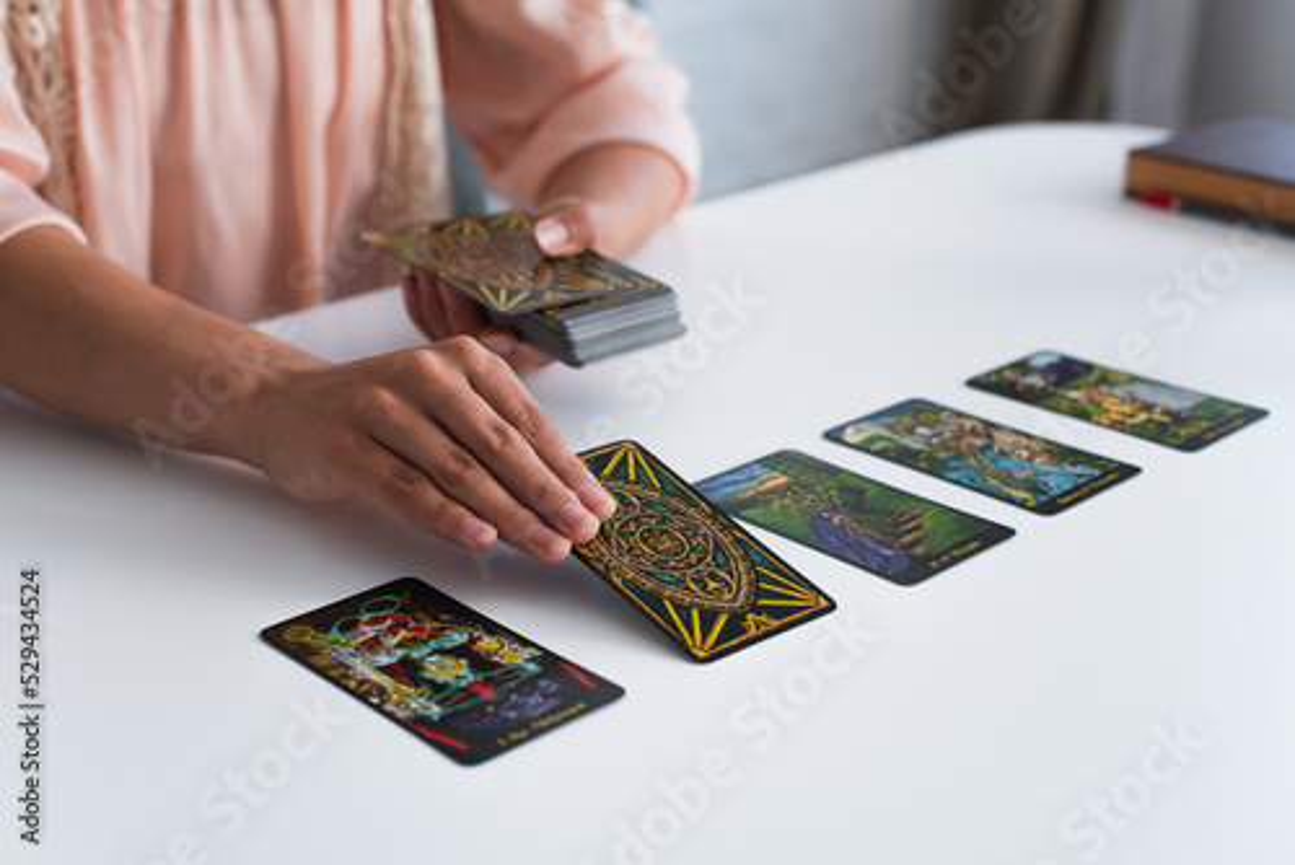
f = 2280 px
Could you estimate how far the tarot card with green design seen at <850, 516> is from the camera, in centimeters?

85.2 cm

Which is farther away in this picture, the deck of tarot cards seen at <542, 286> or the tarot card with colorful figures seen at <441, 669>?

the deck of tarot cards

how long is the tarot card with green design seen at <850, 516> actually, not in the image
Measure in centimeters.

11.8 cm

